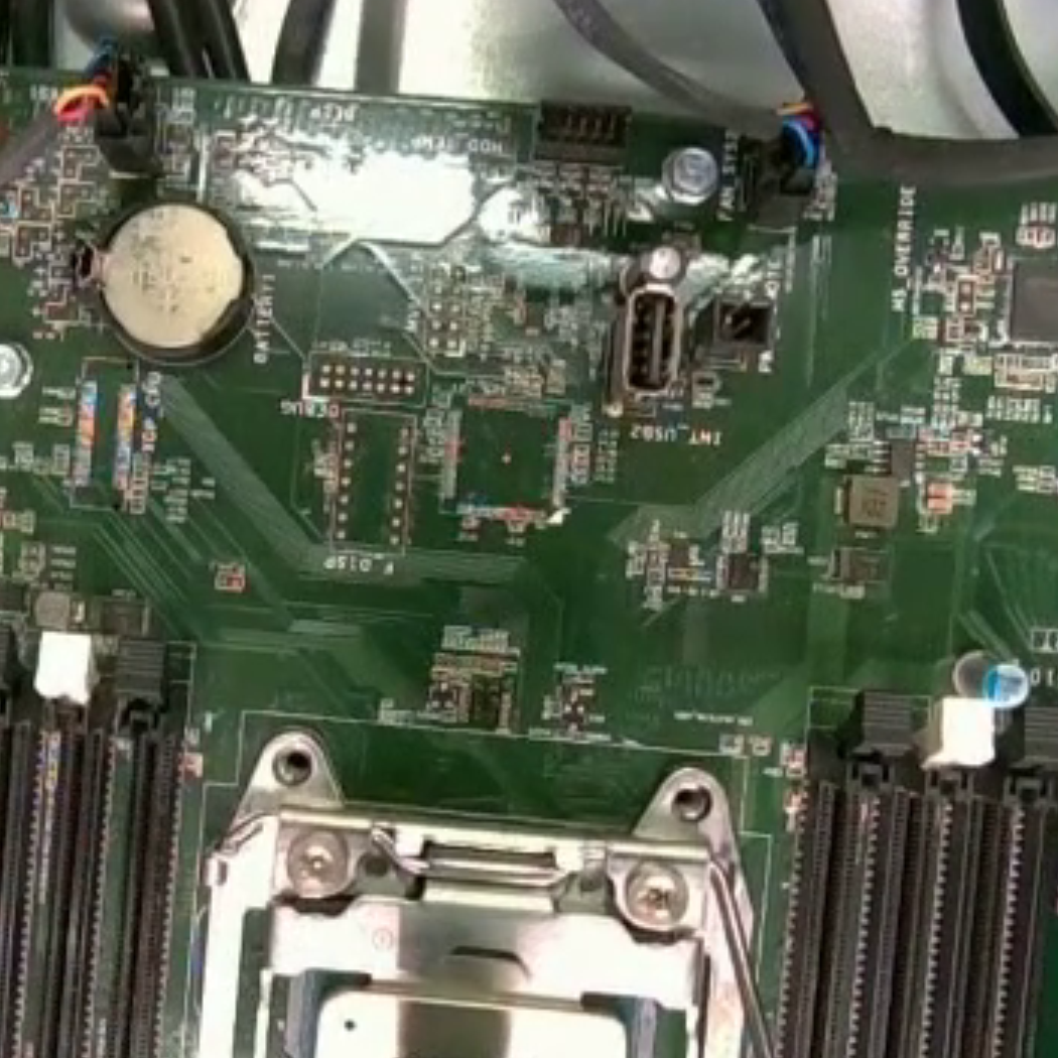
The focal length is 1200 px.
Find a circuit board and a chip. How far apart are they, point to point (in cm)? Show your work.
Circuit board: pixel (394, 533), depth: about 16.9 cm
Chip: pixel (1053, 291), depth: about 16.6 cm
Gap in the image plane: about 9.8 cm
Depth gap = 16.9 - 16.6 = 0.3 cm
Distance = sqrt(gap in the image plane^2 + depth gap^2) = sqrt(9.8^2 + 0.3^2) = 9.8 cm
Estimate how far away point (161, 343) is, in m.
0.164
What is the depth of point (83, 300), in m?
0.168
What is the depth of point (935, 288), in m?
0.167
